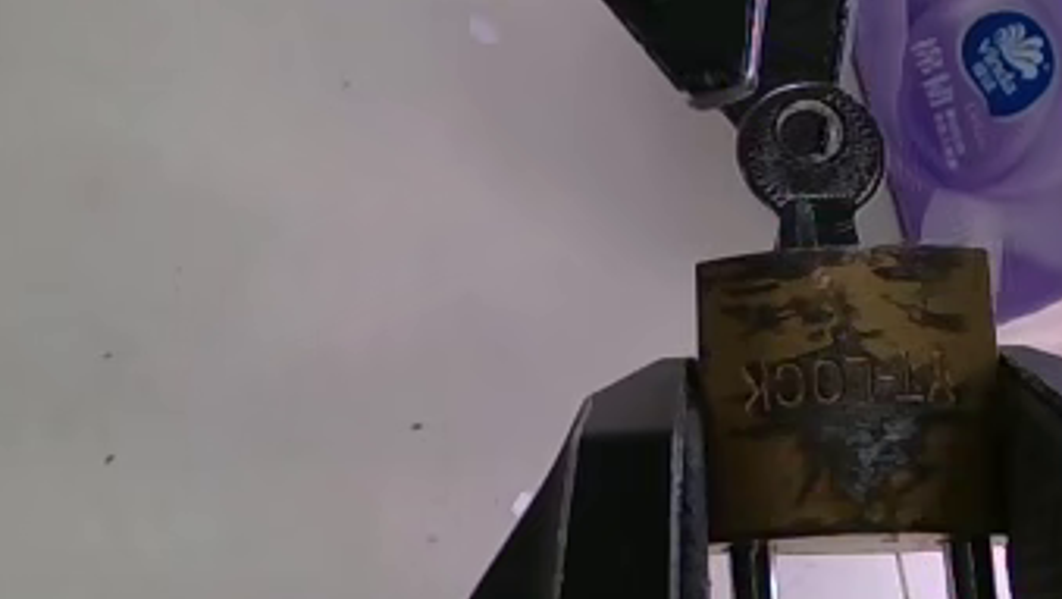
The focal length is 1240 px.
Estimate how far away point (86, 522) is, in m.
0.163
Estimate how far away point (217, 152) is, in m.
0.191
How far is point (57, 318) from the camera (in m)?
0.167
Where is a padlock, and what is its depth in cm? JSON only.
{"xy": [847, 359], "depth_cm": 9.5}
